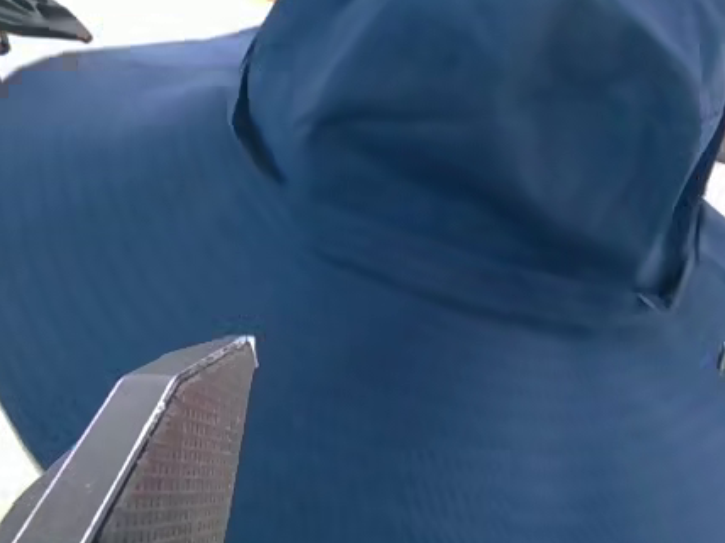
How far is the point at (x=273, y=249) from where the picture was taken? 18.9 centimetres
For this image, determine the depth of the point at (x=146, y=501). 6.5 centimetres
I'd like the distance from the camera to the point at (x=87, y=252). 18.6 centimetres
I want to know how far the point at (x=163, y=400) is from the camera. 7.2 centimetres
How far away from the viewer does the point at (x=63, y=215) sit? 19.7 centimetres
